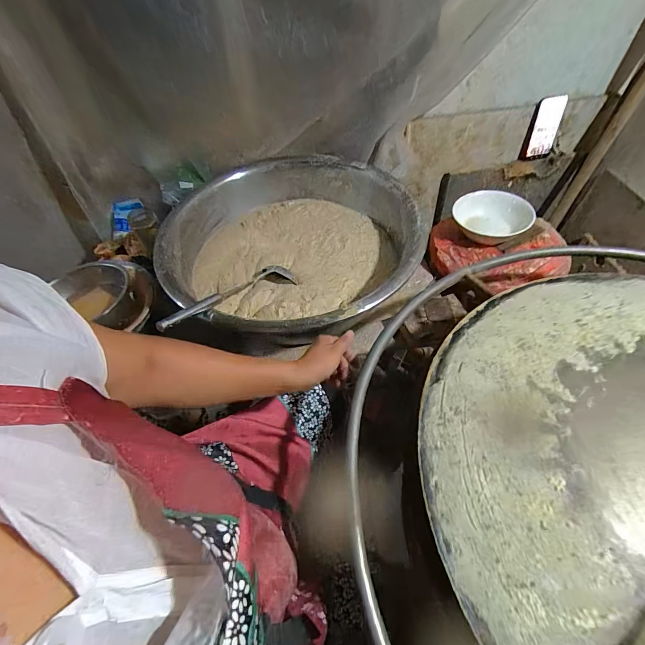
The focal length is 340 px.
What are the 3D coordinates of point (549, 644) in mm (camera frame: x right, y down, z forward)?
(210, 298, 311)

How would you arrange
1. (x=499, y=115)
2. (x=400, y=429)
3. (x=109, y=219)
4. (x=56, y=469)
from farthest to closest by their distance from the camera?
(x=400, y=429) > (x=109, y=219) > (x=499, y=115) > (x=56, y=469)

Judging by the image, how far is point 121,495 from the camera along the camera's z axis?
7.87 inches

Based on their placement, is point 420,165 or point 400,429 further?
point 400,429

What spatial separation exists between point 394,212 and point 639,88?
700 millimetres

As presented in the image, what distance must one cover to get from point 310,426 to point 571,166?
3.668ft

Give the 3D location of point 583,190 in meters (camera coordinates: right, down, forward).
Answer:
(0.823, -0.416, 1.060)

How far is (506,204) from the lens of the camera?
2.774 ft

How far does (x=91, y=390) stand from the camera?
0.237 m

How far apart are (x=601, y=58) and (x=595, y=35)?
0.065 m

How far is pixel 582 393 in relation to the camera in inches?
17.55

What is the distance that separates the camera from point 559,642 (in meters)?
0.311

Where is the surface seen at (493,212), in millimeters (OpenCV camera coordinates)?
(436, -280, 857)

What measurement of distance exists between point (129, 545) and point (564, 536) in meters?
0.415

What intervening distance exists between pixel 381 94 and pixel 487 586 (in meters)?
0.980

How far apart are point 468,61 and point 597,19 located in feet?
1.026

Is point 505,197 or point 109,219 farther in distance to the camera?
point 109,219

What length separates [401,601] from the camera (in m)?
0.737

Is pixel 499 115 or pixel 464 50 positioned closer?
pixel 464 50

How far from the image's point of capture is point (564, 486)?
1.261ft

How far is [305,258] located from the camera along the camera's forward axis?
2.811 feet

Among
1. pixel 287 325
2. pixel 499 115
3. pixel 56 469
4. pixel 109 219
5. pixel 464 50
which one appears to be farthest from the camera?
pixel 109 219

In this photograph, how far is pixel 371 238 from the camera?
88.7 cm
